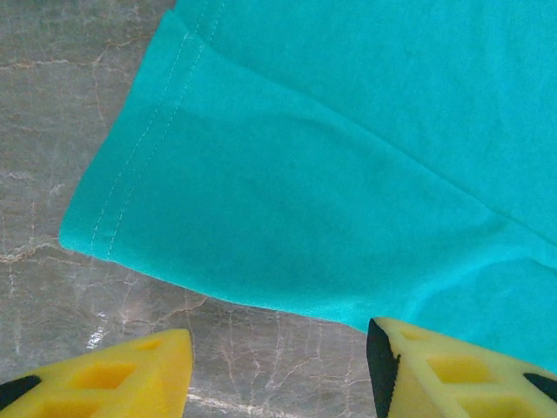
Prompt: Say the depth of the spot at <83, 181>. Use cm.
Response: About 12.4 cm.

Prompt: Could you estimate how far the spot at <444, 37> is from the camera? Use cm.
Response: About 15.9 cm.

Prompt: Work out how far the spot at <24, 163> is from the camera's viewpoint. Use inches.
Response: About 5.2 in.

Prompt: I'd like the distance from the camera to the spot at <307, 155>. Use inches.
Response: About 5.8 in.

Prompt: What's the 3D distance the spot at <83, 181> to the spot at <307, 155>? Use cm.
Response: About 8.8 cm.

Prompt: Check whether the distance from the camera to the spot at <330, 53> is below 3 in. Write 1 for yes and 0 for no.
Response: 0

